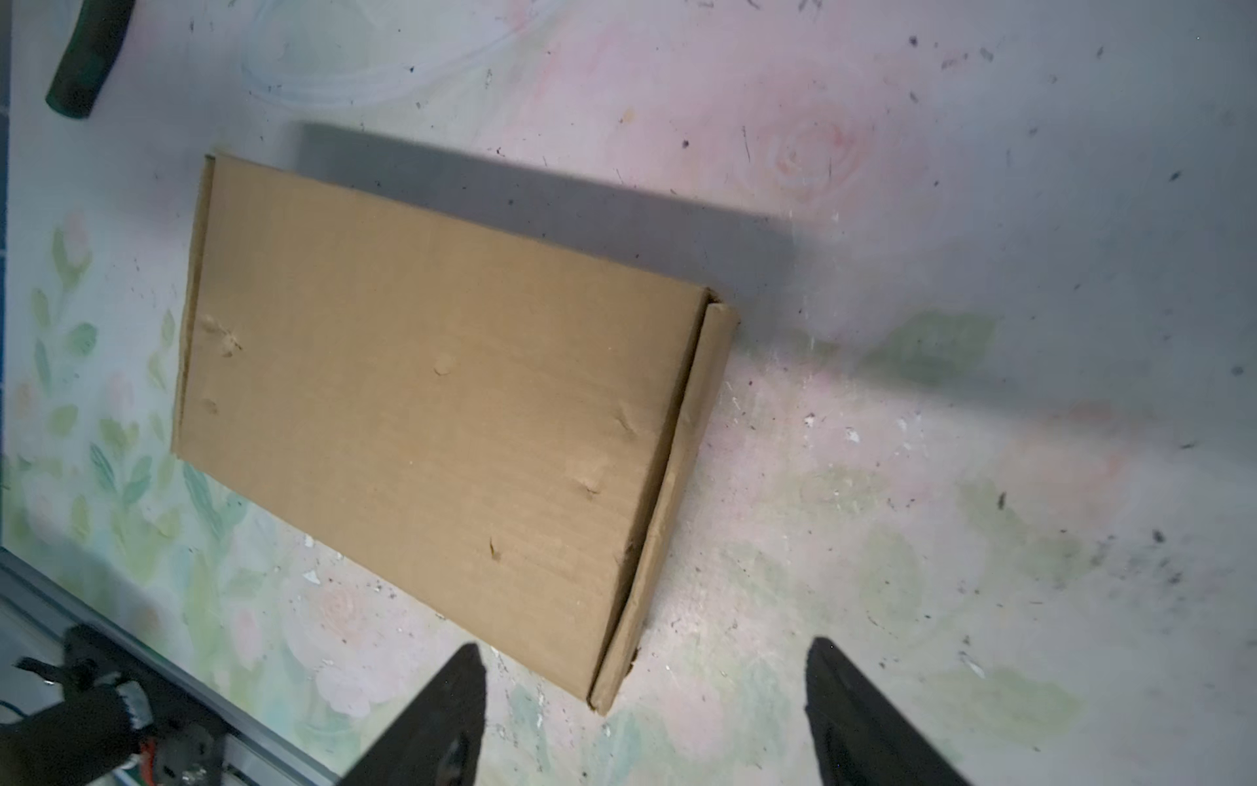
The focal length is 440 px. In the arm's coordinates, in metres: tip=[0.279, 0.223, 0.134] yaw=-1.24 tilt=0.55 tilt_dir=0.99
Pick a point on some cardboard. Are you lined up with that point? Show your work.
Cardboard: at (447, 386)
Where the gripper would land: (727, 515)
Error right in the image ≈ -0.107 m
Error up in the image ≈ 0.057 m
Image right, in the arm's axes = (cos(yaw), sin(yaw)) = (cos(-1.24), sin(-1.24)) = (0.325, -0.946)
Image up, in the arm's axes = (-sin(yaw), cos(yaw)) = (0.946, 0.325)
Move = error right · image right + error up · image up = -0.107 · (0.325, -0.946) + 0.057 · (0.946, 0.325) = (0.019, 0.120) m
Target = tip + move = (0.279, 0.223) + (0.019, 0.120) = (0.298, 0.343) m
Distance to move = √(0.019² + 0.120²) = 0.121 m
Lined up (within 0.02 m)? 0.121 ≥ 0.02, so no
